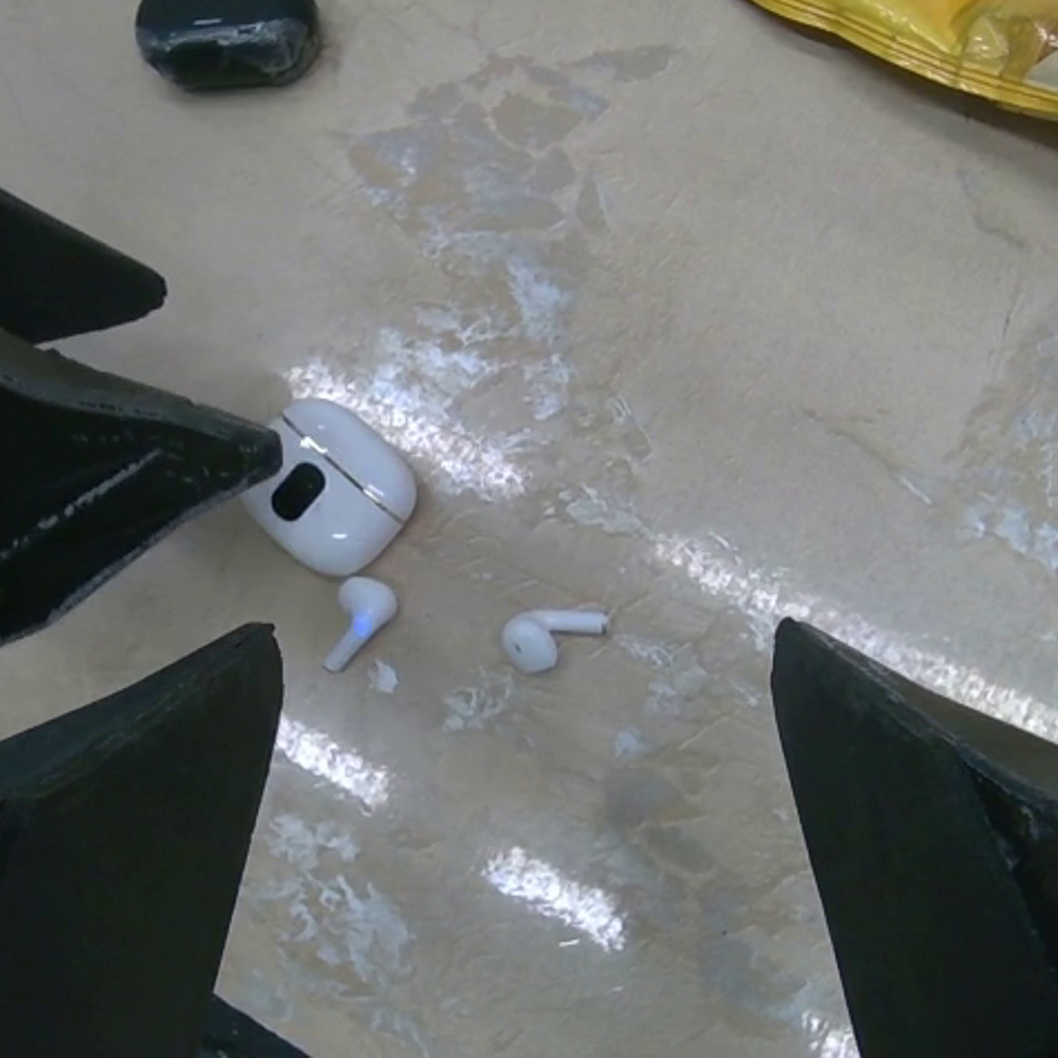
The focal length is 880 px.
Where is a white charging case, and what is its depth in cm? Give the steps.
Pixel: (339, 500)
Edge pixels: (278, 543), (374, 432)
Size in the image = sqrt((374 - 278)^2 + (543 - 432)^2) = 147 px
Physical size ≈ 4.5 cm
Depth = focal length * physical size / size in the image = 880 * 4.5 / 147 = 26.9 cm
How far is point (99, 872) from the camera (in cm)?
8.7
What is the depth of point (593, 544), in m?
0.268
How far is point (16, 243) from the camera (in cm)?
22.5
